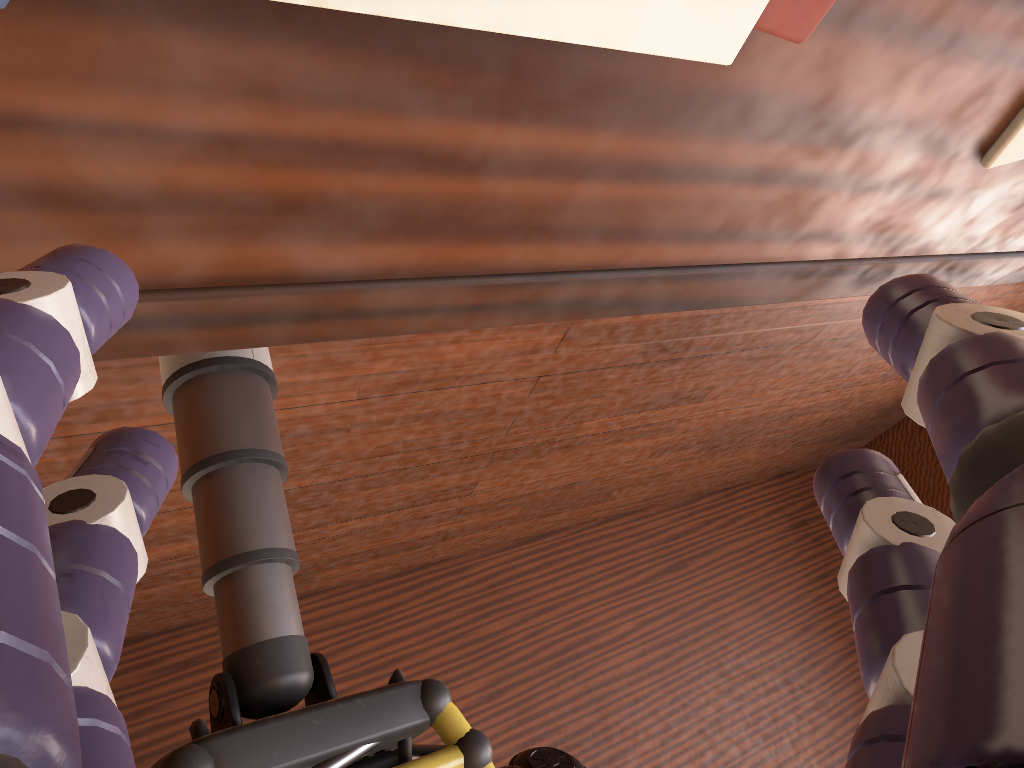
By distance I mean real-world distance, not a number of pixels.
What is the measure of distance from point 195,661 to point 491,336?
2.183m

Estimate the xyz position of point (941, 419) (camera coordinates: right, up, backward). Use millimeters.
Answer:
(86, -7, -132)

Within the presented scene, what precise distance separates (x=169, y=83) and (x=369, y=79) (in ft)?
0.243

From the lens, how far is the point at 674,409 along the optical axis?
292.8cm

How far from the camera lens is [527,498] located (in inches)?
126.83

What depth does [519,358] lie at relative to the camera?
6.808ft

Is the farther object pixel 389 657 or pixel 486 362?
pixel 389 657

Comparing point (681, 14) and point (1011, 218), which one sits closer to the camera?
point (681, 14)

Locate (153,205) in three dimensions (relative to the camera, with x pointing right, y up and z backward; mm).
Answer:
(-153, 76, -280)

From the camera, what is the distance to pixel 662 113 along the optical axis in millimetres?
340

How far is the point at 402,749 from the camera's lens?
797mm

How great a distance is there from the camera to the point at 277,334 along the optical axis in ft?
1.207

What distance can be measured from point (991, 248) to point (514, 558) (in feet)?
10.807

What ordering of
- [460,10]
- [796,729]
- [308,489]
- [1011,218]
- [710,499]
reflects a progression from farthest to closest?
[710,499]
[796,729]
[308,489]
[1011,218]
[460,10]

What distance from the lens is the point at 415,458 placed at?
7.895 feet

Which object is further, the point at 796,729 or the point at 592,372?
the point at 796,729

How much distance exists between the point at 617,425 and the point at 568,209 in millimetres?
2521

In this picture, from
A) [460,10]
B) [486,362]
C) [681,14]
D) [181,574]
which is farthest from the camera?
[181,574]

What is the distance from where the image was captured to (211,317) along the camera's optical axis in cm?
33.9

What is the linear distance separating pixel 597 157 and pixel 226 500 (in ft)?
2.533

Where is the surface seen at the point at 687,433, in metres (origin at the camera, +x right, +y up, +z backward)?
(0.877, -0.247, -3.266)

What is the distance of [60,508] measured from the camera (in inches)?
6.65

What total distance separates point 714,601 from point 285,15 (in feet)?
13.778
